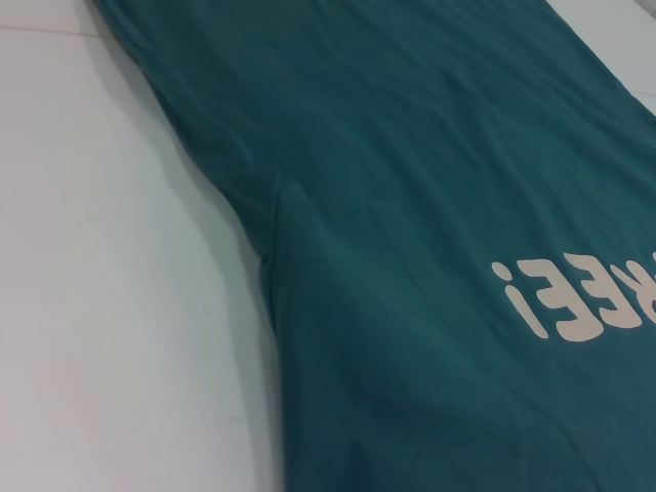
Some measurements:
Prompt: Please tell me the depth of the point at (259, 74) as seen from the camera. Give it in inches.
Response: The camera is separated from the point at (259, 74) by 14.6 inches.

Prompt: Determine the distance from the point at (367, 209) to the point at (298, 219). Give it in inches.
Response: As the crow flies, the point at (367, 209) to the point at (298, 219) is 2.5 inches.

Prompt: Checking: how far is the point at (415, 407) from my camera right now? Give it in inches.
Response: The distance between the camera and the point at (415, 407) comes out to 9.4 inches.

